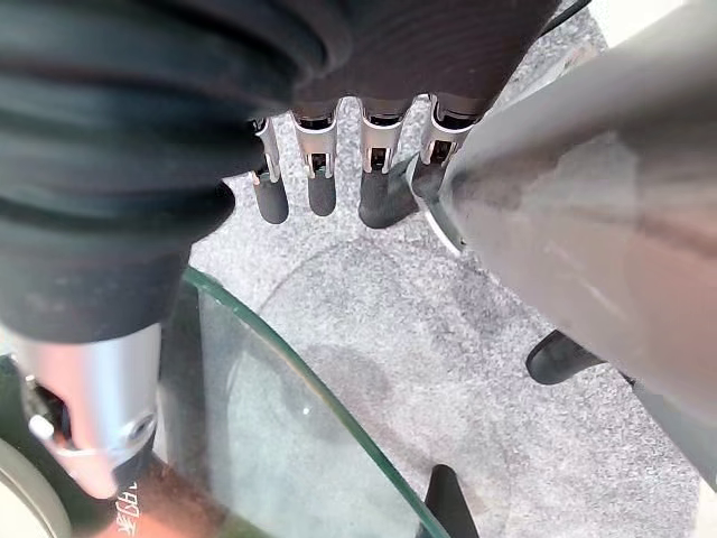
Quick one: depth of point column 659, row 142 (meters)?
0.06 m.
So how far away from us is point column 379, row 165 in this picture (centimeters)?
15 cm.
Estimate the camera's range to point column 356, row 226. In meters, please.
0.58 m.
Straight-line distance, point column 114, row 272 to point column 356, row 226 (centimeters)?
55 cm.
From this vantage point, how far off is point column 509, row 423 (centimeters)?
64 cm.
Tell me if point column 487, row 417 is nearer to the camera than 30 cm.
No.
